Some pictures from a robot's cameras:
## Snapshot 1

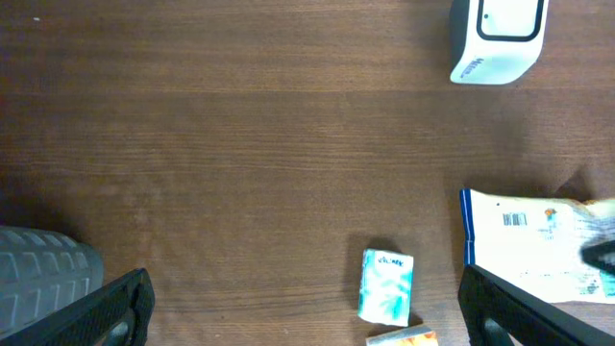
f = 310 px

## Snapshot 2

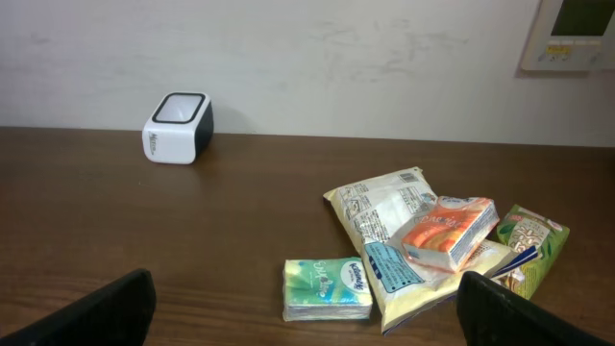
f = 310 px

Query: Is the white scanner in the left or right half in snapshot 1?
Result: right
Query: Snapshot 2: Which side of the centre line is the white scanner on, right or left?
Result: left
